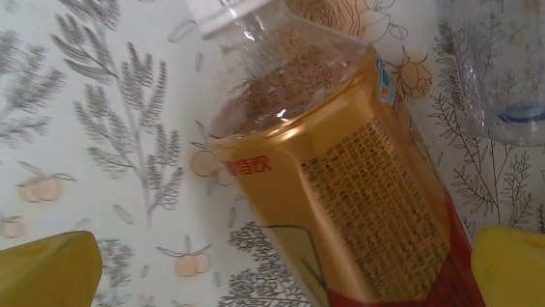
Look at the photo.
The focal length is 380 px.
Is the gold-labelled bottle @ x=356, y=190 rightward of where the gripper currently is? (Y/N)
Y
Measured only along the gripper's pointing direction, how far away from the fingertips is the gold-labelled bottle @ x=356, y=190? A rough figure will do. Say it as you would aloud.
two centimetres
